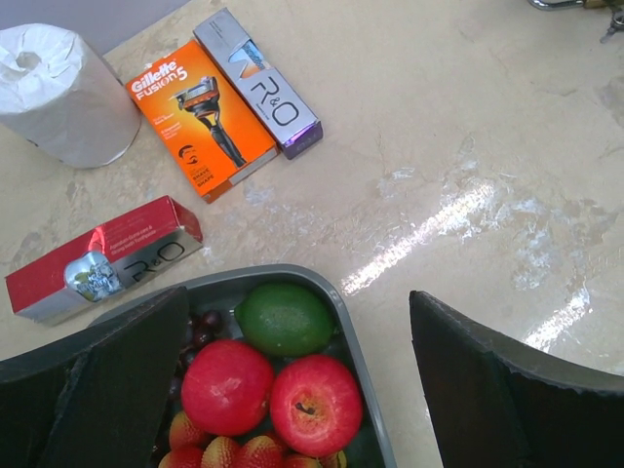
[request] How do the surface at column 358, row 201 and the surface at column 298, row 310 compare, which is closer to the camera? Tell me briefly.
[reply] That's the surface at column 298, row 310.
[request] How much distance lies between the surface at column 298, row 310 and the surface at column 358, row 201, point to point? Tell me briefly.
[reply] roughly 14.3 cm
[request] In the actual world, the surface at column 170, row 244 is how far from the surface at column 221, row 123? Tell me briefly.
[reply] Best guess: 14.4 cm.
